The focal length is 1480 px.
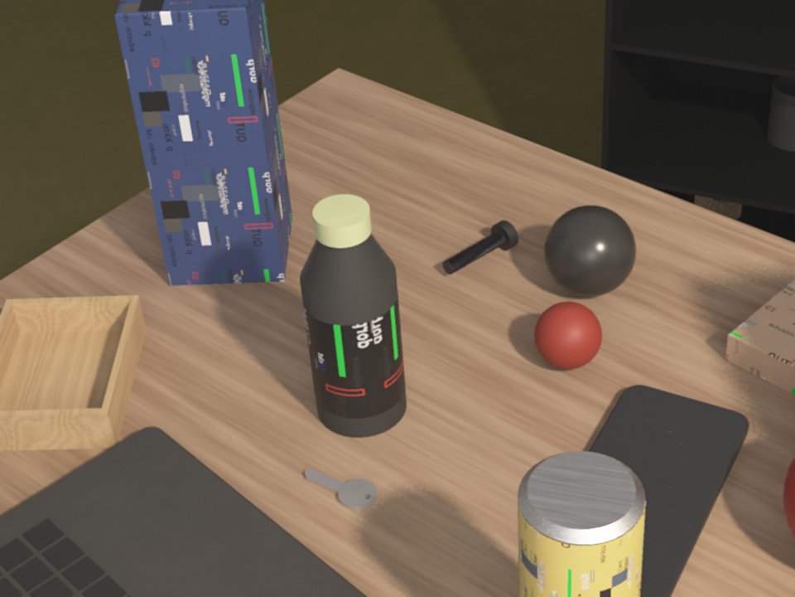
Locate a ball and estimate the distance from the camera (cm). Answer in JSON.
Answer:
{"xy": [568, 335], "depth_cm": 84.6}

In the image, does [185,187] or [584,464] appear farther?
[185,187]

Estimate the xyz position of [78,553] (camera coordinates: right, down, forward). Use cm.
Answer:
(-16.6, 13.2, 76.6)

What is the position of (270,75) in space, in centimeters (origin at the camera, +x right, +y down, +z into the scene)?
(-8.0, -13.9, 92.4)

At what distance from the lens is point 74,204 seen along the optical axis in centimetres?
245.5

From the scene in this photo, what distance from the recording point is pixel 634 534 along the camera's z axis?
1.988ft

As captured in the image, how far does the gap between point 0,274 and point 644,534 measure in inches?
68.39

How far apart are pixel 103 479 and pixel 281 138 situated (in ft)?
0.887

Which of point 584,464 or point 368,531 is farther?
point 368,531

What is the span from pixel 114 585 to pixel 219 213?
26.7 centimetres

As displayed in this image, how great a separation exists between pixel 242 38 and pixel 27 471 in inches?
10.80

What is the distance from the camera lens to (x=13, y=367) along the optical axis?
901 millimetres

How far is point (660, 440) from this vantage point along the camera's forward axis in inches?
31.89

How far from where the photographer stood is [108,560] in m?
0.762

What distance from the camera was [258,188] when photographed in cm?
91.0

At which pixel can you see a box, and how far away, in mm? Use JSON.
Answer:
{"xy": [209, 137], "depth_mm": 888}

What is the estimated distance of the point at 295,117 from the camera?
43.85 inches

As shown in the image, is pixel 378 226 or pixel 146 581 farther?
pixel 378 226

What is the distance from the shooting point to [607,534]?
597 mm
